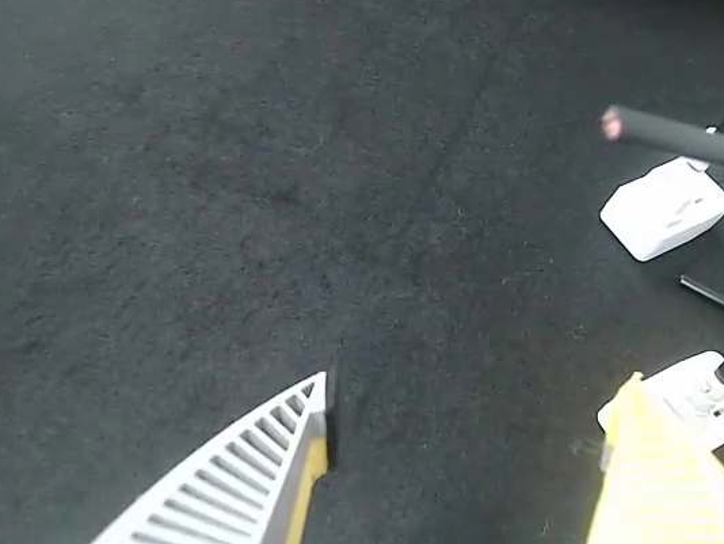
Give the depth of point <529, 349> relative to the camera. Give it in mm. 237 mm
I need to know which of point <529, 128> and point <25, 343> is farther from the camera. Point <529, 128>
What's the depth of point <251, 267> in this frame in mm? 243 mm
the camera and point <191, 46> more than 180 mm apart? Yes
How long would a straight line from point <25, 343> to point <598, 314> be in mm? 215 mm
